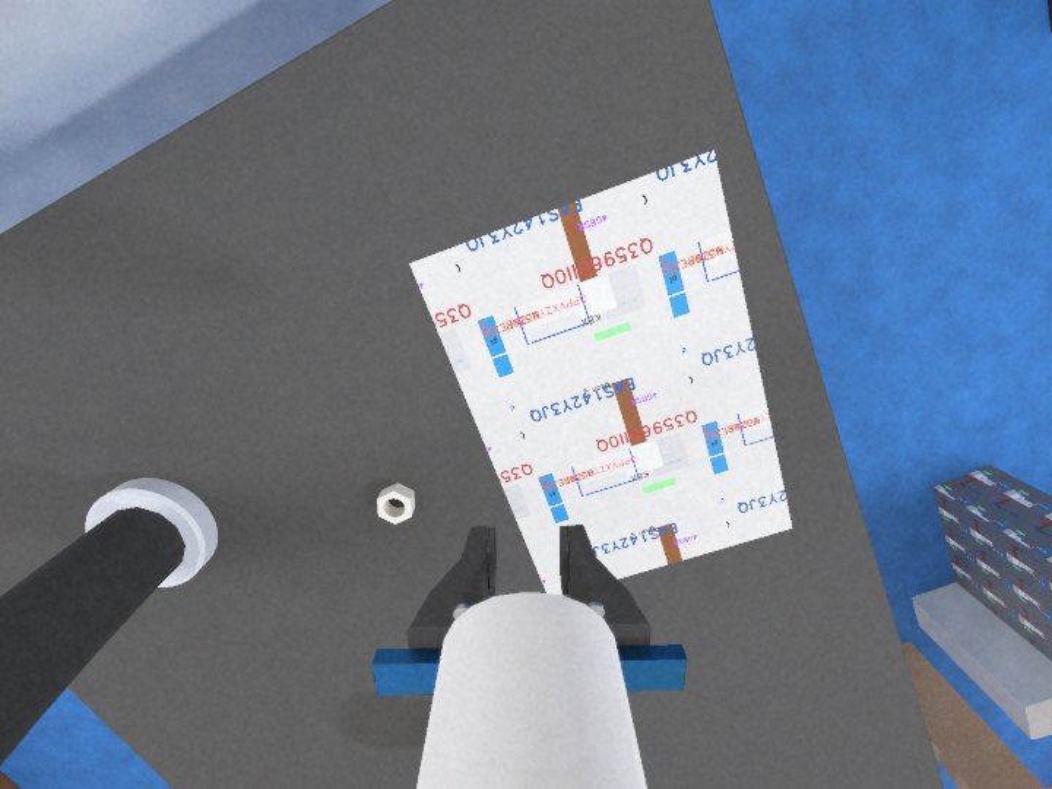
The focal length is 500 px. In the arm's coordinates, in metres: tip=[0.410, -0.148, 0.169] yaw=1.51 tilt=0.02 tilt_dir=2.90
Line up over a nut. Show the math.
Nut: pixel (395, 512)
Where the gripper would land: (524, 390)
Offset right in the picture ~ -0.103 m
Offset up in the picture ~ -0.097 m
Picture right, in the arm's axes = (cos(yaw), sin(yaw)) = (cos(1.51), sin(1.51)) = (0.061, 0.998)
Picture up, in the arm's axes = (-sin(yaw), cos(yaw)) = (-0.998, 0.061)
Move = offset right * picture right + offset up * picture up = -0.103 * (0.061, 0.998) + (-0.097) * (-0.998, 0.061) = (0.091, -0.109) m
New position = tip + move = (0.410, -0.148) + (0.091, -0.109) = (0.501, -0.257) m
Distance to move = sqrt(0.091**2 + (-0.109)**2) = 0.142 m
Lined up before the move (within 0.02 m)? 0.142 >= 0.02, so no
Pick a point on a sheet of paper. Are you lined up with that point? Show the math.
Sheet of paper: pixel (615, 373)
Where the gripper would land: (524, 390)
Offset right in the picture ~ 0.066 m
Offset up in the picture ~ 0.012 m
Picture right, in the arm's axes = (cos(yaw), sin(yaw)) = (cos(1.51), sin(1.51)) = (0.061, 0.998)
Picture up, in the arm's axes = (-sin(yaw), cos(yaw)) = (-0.998, 0.061)
Move = offset right * picture right + offset up * picture up = 0.066 * (0.061, 0.998) + 0.012 * (-0.998, 0.061) = (-0.008, 0.067) m
New position = tip + move = (0.410, -0.148) + (-0.008, 0.067) = (0.402, -0.081) m
Distance to move = sqrt((-0.008)**2 + 0.067**2) = 0.067 m
Lined up (within 0.02 m)? 0.067 >= 0.02, so no
